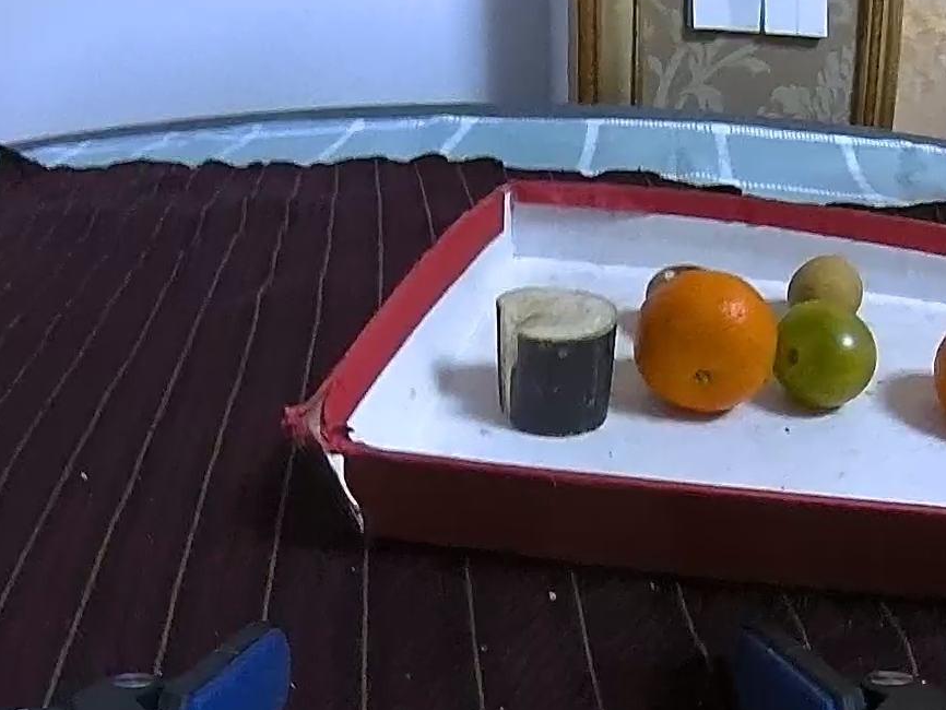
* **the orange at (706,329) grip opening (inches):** 1.6
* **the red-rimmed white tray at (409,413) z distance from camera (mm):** 236
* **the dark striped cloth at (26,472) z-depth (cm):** 22.9
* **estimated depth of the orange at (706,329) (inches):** 8.9
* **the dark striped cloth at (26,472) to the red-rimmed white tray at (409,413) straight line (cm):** 12.7
